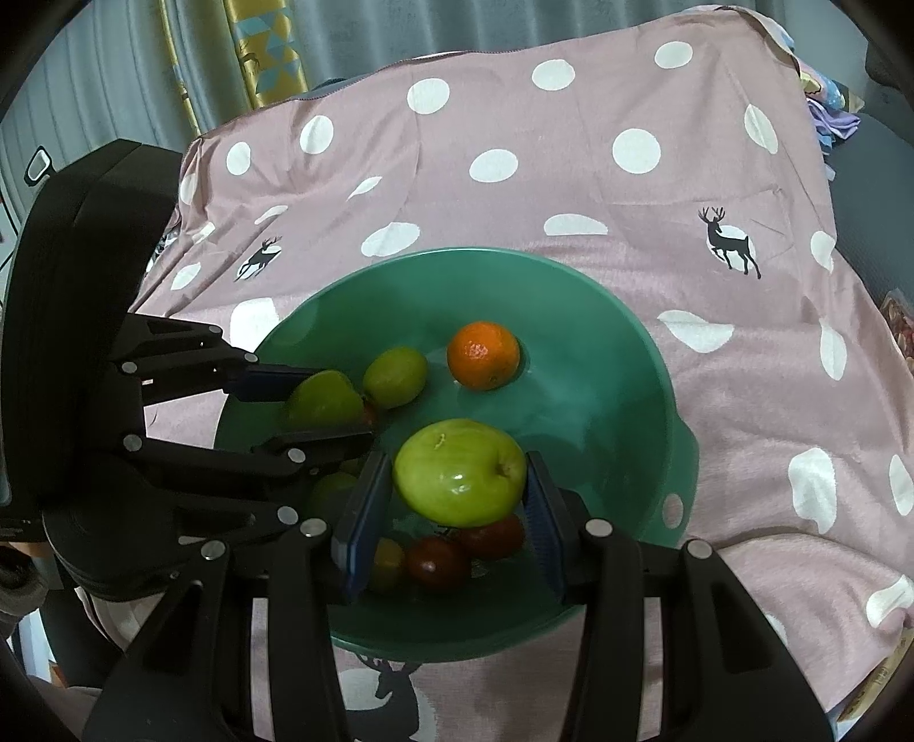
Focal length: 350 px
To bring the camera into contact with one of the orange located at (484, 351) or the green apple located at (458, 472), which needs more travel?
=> the orange
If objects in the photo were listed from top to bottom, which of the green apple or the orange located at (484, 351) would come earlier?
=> the orange
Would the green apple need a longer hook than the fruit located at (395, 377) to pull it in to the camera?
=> no
